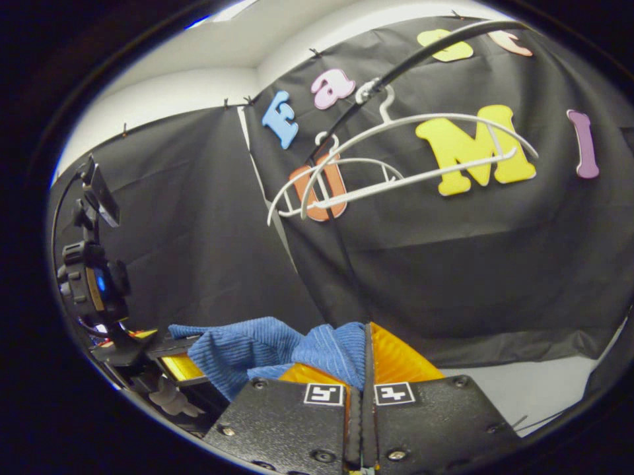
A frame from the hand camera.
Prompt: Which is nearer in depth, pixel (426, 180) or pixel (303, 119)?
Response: That would be pixel (426, 180).

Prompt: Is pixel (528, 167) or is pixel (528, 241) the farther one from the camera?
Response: Farther: pixel (528, 241)

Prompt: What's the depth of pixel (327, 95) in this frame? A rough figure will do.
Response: Around 74 cm.

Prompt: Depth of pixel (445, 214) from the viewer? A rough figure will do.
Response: Maybe 63 cm.

